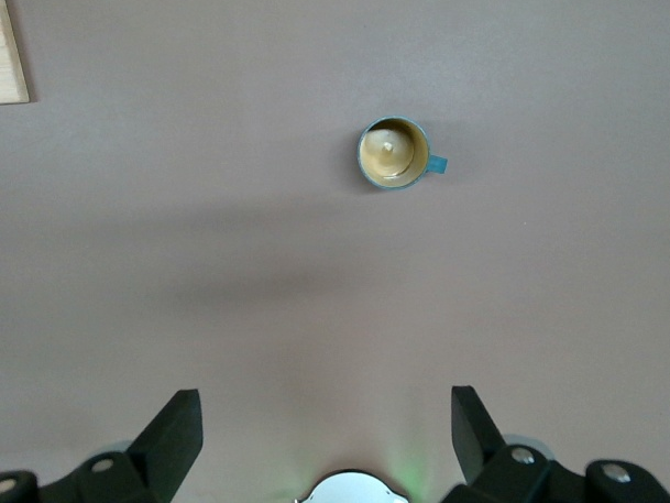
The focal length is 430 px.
<question>Find: distance between gripper tips and the cup @ (394, 156).</question>
<answer>17.3 in.</answer>
